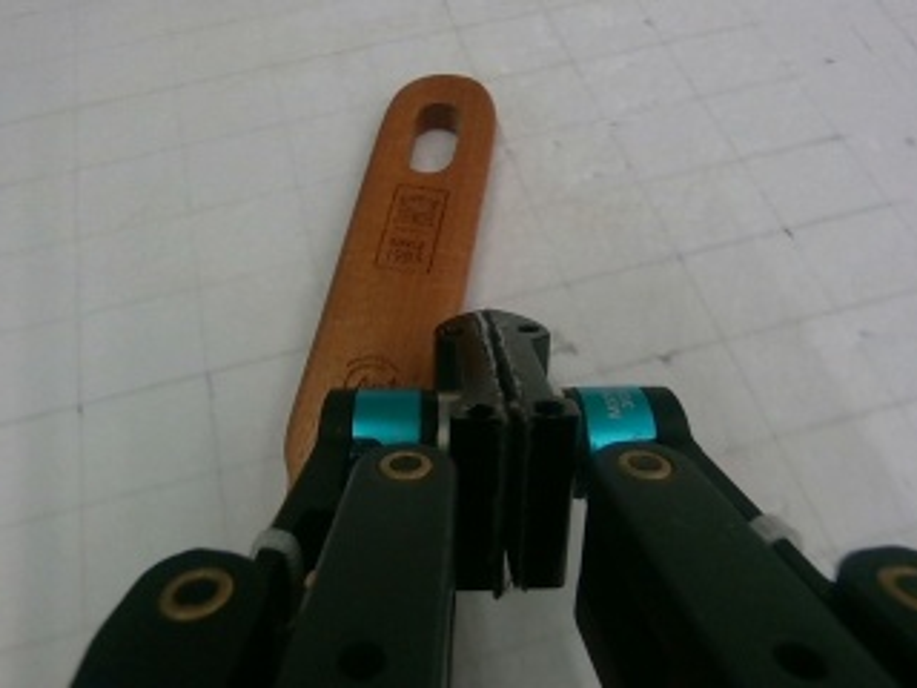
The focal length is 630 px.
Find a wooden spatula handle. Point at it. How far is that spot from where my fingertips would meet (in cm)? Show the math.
Where the fingertips would meet: pixel (470, 379), depth: about 11.2 cm
Wooden spatula handle: pixel (396, 288), depth: about 11.3 cm
Forward = object depth - fingertip depth = 11.3 - 11.2 = 0.1 cm
Right of the fingertips: about -1.3 cm
Down from the fingertips: about -1.7 cm
Straight-line distance = sqrt(forward^2 + right^2 + down^2) = sqrt(0.1^2 + (-1.3)^2 + (-1.7)^2) = 2.1 cm
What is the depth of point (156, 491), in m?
0.107
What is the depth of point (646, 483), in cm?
6.2
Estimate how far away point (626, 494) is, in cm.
6.1
